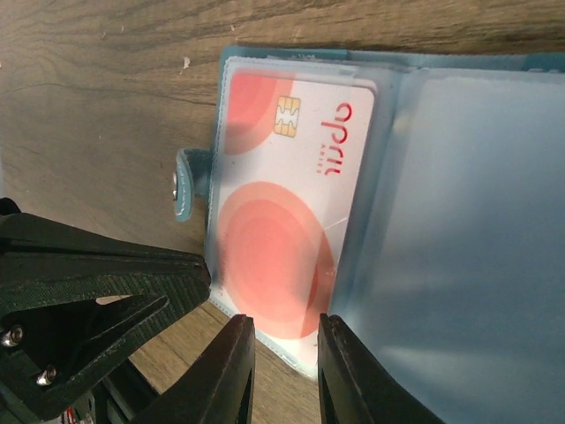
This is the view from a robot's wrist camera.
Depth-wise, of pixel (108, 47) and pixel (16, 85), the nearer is pixel (108, 47).
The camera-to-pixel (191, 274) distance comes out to 125 millimeters.
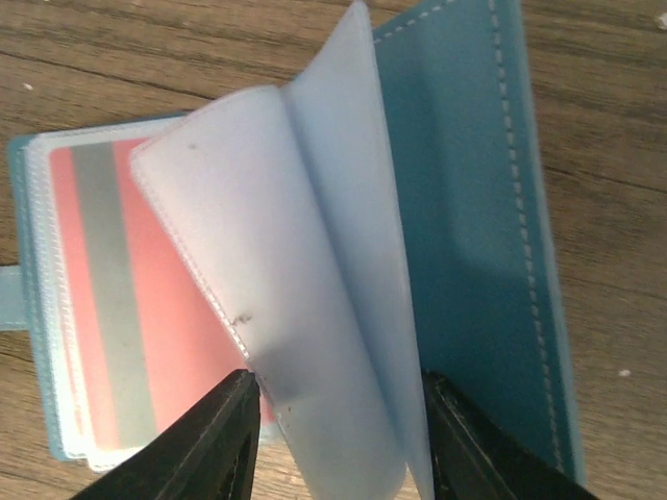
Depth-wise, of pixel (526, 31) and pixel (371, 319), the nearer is pixel (371, 319).
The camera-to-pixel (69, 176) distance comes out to 114 millimeters.
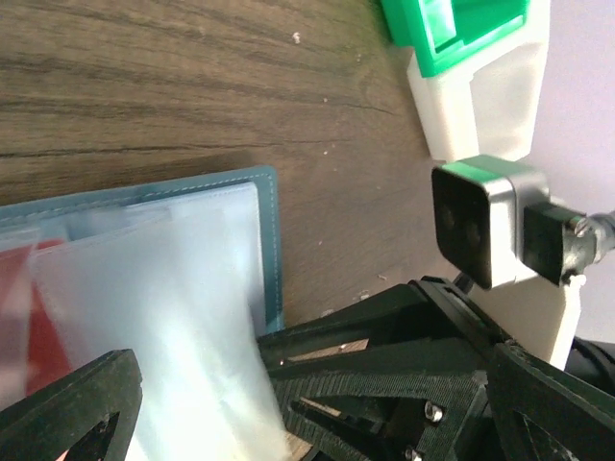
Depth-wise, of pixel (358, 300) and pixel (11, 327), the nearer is pixel (11, 327).
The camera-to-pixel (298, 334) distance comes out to 151 millimeters.
